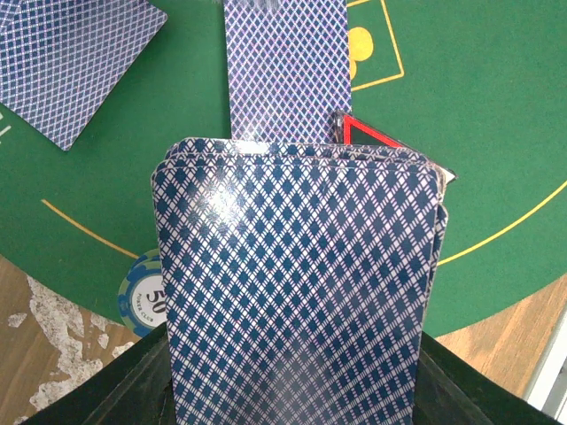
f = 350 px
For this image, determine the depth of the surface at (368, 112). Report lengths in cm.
About 17.7 cm.
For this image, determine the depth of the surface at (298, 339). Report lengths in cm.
About 7.0 cm.
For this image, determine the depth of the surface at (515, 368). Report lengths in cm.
About 18.4 cm.
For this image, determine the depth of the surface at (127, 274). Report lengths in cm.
About 17.1 cm.
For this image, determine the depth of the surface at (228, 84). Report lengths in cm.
About 17.7 cm.
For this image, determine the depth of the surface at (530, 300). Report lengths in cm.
About 18.3 cm.
